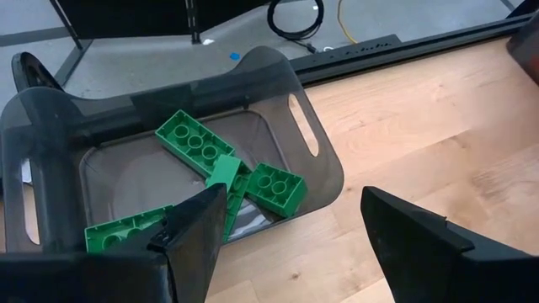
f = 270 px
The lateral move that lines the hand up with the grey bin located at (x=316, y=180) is 2.6 centimetres right.
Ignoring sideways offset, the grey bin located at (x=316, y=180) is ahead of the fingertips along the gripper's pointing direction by 11.0 centimetres.
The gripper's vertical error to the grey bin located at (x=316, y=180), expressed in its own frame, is 4.3 centimetres down.
